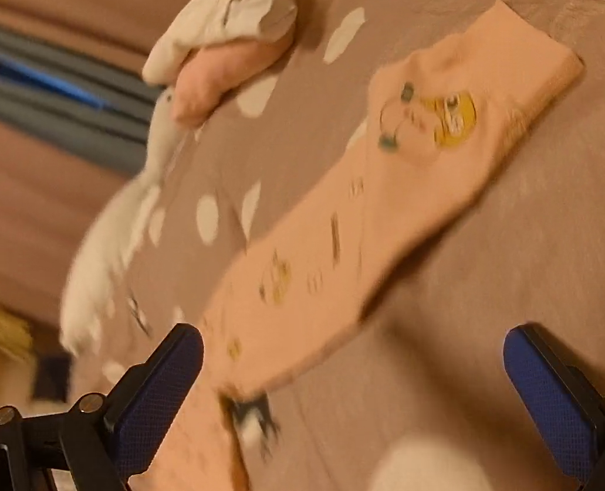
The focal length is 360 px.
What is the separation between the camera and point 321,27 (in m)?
0.373

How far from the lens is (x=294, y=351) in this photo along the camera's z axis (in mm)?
217

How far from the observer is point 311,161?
0.274 m

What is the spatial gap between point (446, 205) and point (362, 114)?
0.384 feet

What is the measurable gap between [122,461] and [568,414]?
10.1 centimetres

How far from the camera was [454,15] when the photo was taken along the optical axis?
0.163 metres

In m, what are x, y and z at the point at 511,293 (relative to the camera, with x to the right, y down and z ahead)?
(0.066, 0.017, 0.102)

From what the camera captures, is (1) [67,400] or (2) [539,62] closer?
(2) [539,62]

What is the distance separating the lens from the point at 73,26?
3.100 feet

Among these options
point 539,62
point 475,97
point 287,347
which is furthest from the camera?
point 287,347

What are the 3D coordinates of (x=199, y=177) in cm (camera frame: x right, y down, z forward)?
(-16.3, -10.3, 54.4)

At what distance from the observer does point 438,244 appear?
13.8cm

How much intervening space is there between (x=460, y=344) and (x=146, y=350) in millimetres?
738

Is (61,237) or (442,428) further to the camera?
(61,237)

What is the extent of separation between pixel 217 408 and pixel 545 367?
280 mm

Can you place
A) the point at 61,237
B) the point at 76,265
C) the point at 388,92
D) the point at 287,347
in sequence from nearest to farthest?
1. the point at 388,92
2. the point at 287,347
3. the point at 76,265
4. the point at 61,237

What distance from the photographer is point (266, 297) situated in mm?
277

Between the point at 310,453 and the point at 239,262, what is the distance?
20.8 cm

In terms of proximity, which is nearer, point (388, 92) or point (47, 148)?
point (388, 92)

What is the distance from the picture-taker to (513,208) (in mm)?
109

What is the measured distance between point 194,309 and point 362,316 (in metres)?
0.377

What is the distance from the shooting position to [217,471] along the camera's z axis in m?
0.268

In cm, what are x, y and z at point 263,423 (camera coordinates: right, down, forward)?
(-3.0, 12.2, 22.7)
